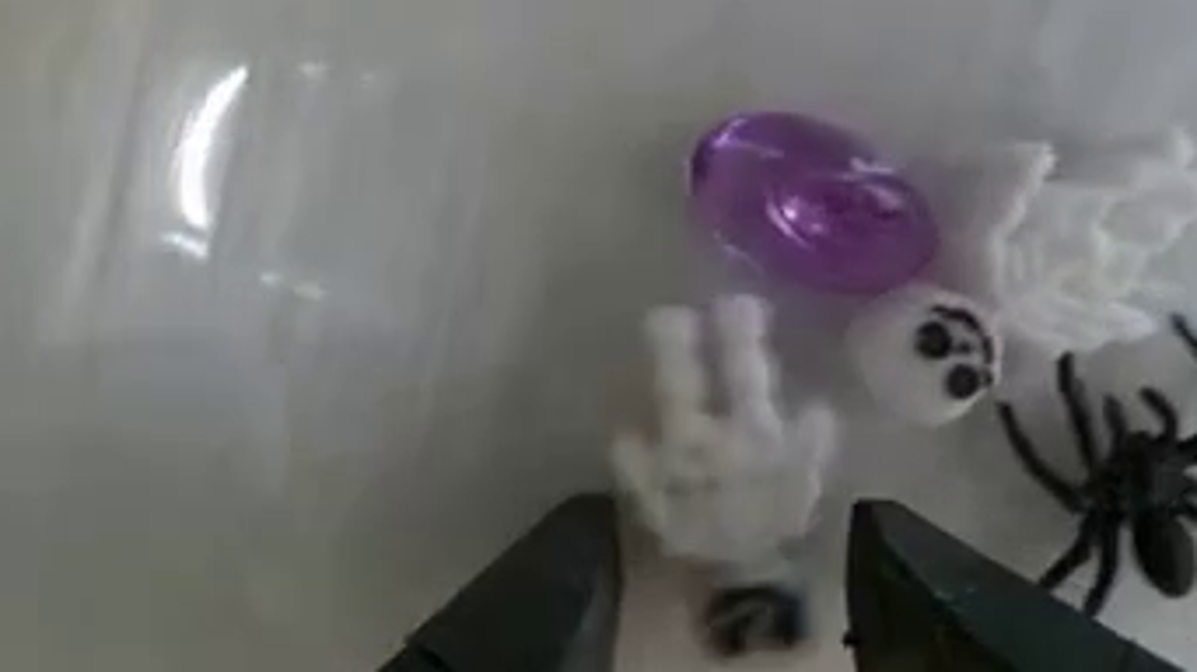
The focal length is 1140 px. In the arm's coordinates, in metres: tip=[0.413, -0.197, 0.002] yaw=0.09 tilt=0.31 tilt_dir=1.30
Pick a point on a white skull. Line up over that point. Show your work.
White skull: pixel (943, 348)
Where the gripper would land: (755, 566)
Gap right in the picture ~ 0.013 m
Gap up in the picture ~ 0.022 m
Picture right, in the arm's axes = (cos(yaw), sin(yaw)) = (cos(0.09), sin(0.09)) = (0.996, 0.090)
Picture up, in the arm's axes = (-sin(yaw), cos(yaw)) = (-0.090, 0.996)
Move = gap right * picture right + gap up * picture up = 0.013 * (0.996, 0.090) + 0.022 * (-0.090, 0.996) = (0.011, 0.023) m
Goal = tip + move = (0.413, -0.197) + (0.011, 0.023) = (0.424, -0.174) m
Length of the move = sqrt(0.011**2 + 0.023**2) = 0.025 m
Already lined up (within 0.02 m)? 0.025 >= 0.02, so no
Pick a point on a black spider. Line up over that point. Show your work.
Black spider: pixel (1135, 491)
Where the gripper would land: (755, 566)
Gap right in the picture ~ 0.036 m
Gap up in the picture ~ 0.008 m
Picture right, in the arm's axes = (cos(yaw), sin(yaw)) = (cos(0.09), sin(0.09)) = (0.996, 0.090)
Picture up, in the arm's axes = (-sin(yaw), cos(yaw)) = (-0.090, 0.996)
Move = gap right * picture right + gap up * picture up = 0.036 * (0.996, 0.090) + 0.008 * (-0.090, 0.996) = (0.035, 0.011) m
Goal = tip + move = (0.413, -0.197) + (0.035, 0.011) = (0.448, -0.186) m
Length of the move = sqrt(0.035**2 + 0.011**2) = 0.037 m
Already lined up (within 0.02 m)? 0.037 >= 0.02, so no
